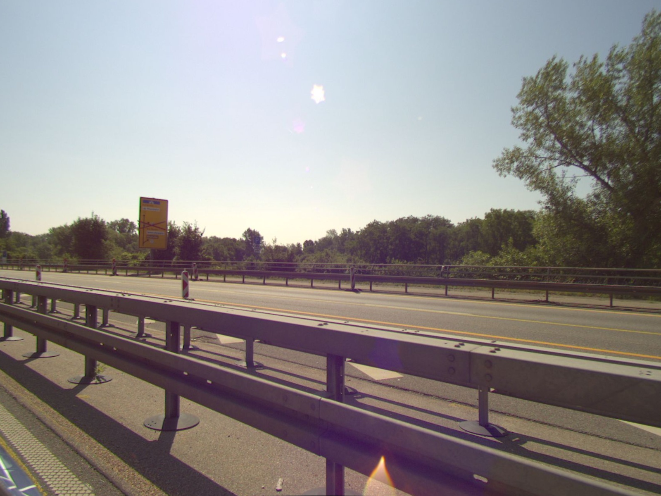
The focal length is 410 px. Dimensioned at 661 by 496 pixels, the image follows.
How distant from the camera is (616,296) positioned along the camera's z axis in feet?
55.9

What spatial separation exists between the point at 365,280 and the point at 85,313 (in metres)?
12.2

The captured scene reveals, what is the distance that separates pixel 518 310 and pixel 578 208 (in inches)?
387

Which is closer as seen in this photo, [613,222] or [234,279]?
[613,222]

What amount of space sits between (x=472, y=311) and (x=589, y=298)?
653cm

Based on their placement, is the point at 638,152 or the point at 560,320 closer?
the point at 560,320

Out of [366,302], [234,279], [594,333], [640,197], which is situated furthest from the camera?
[234,279]

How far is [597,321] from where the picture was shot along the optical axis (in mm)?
11559

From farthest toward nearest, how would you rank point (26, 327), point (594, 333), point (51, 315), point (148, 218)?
1. point (148, 218)
2. point (51, 315)
3. point (594, 333)
4. point (26, 327)

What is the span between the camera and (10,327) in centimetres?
865

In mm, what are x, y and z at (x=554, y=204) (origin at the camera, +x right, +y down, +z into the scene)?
(11090, -2097, 20748)

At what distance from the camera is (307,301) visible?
638 inches

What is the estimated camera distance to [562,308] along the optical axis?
14.0 metres

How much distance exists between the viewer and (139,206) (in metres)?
41.5

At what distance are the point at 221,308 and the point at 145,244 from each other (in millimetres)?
31287

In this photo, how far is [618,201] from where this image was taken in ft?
62.1

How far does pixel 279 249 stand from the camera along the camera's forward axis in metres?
33.4

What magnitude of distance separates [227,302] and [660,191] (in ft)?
62.5

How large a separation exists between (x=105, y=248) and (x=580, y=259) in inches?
2018

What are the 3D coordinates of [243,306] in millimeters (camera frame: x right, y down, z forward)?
(-3175, 2051, 14948)

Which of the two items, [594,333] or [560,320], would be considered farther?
[560,320]

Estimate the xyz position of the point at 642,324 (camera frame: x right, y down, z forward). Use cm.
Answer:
(819, 197, 1106)

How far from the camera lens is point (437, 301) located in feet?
52.2
